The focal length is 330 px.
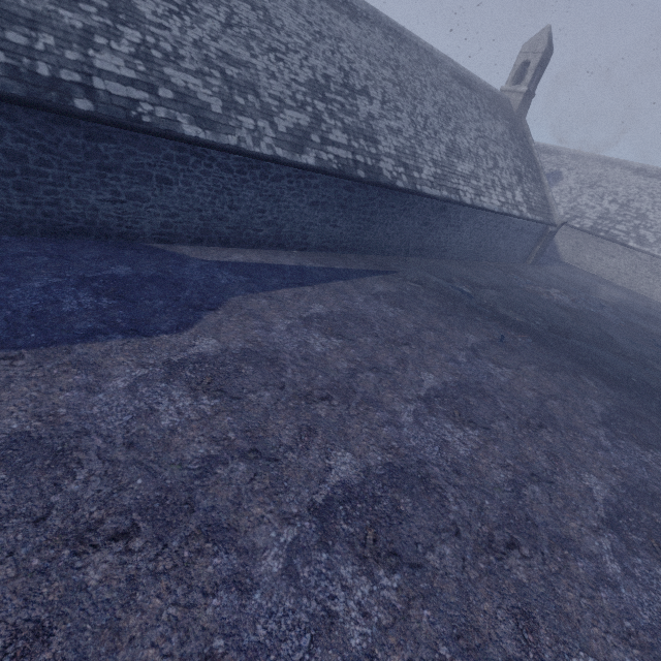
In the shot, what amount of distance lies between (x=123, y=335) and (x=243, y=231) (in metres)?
5.83

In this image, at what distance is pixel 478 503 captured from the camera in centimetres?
484

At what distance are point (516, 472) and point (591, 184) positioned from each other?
118ft

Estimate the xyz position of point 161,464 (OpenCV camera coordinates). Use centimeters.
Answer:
(-207, 164, 404)

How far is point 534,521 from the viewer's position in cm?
484

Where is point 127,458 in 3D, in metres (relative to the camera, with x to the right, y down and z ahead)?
(-2.45, 1.54, 3.99)

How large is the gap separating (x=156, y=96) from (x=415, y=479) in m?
10.1

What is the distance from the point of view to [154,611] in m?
2.91

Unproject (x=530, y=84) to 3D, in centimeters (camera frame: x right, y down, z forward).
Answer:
(1318, -1625, 2180)

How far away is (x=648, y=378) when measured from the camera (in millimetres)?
10922

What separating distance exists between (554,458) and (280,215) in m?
9.77

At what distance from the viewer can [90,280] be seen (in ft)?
22.8

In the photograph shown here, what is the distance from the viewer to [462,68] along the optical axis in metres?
19.1

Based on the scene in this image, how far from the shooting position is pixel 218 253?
996cm

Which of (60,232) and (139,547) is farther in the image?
(60,232)

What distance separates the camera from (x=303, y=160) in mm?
10234

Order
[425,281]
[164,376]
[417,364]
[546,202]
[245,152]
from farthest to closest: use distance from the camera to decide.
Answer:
[546,202], [425,281], [245,152], [417,364], [164,376]

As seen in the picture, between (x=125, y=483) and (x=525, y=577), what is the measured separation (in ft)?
16.1

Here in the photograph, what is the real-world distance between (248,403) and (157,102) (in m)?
7.72

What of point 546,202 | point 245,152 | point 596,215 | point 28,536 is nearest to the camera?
point 28,536

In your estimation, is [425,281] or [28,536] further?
[425,281]

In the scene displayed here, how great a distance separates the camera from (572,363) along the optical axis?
1029 cm

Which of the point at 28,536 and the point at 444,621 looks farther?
the point at 444,621
